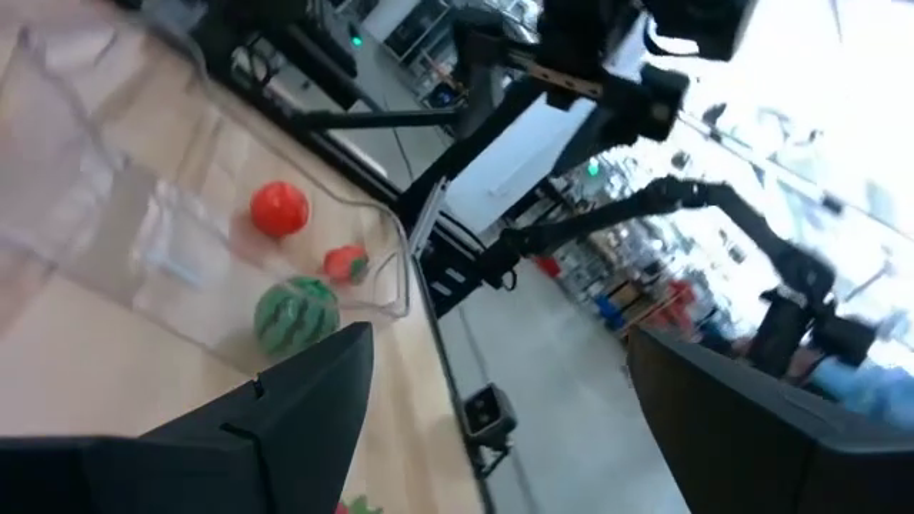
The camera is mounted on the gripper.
Q: Which way is the peach seen at 277,210 from the gripper, left or right?
A: left
Q: how much further forward from the gripper tips to the peach seen at 277,210
A: 351 mm
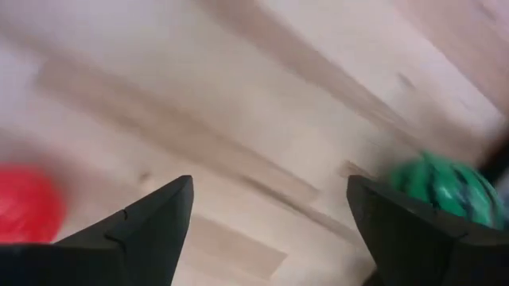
Q: Which way is the red fruit seen at 29,203 from the gripper, left or right?
A: left
Q: how much further forward from the gripper tips to the red fruit seen at 29,203
A: 12 mm
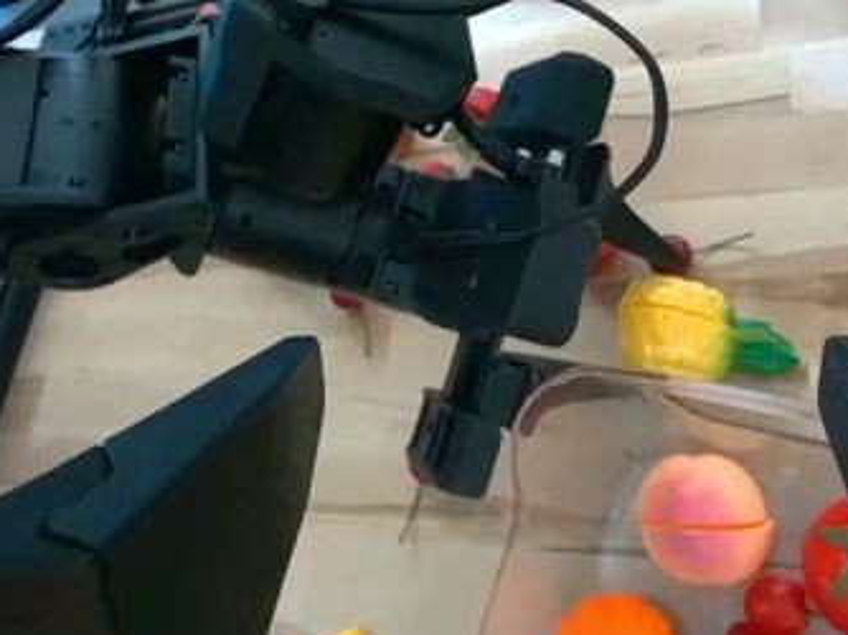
Q: Which way is the yellow pineapple seen at 674,326 from the gripper, left or right?
A: right
Q: how much further forward from the gripper tips to the yellow pineapple seen at 674,326
A: 236 mm
